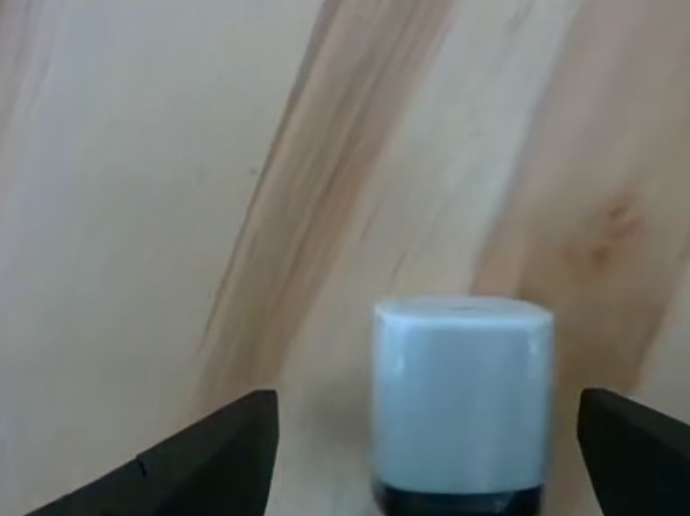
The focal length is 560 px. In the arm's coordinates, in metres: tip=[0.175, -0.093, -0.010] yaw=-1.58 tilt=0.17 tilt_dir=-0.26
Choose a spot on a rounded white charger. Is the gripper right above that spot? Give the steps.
Rounded white charger: pixel (459, 410)
Going straight down, the gripper lands at: (434, 408)
Offset right in the picture: about 0.001 m
Offset up in the picture: about 0.009 m
Picture right, in the arm's axes = (cos(yaw), sin(yaw)) = (cos(-1.58), sin(-1.58)) = (-0.009, -1.000)
Picture up, in the arm's axes = (-sin(yaw), cos(yaw)) = (1.000, -0.009)
Move = offset right * picture right + offset up * picture up = 0.001 * (-0.009, -1.000) + 0.009 * (1.000, -0.009) = (0.009, -0.001) m
Goal = tip + move = (0.175, -0.093) + (0.009, -0.001) = (0.184, -0.094) m
Length of the move = sqrt(0.009^2 + (-0.001)^2) = 0.009 m
Lined up (within 0.02 m)? 0.009 < 0.02, so yes
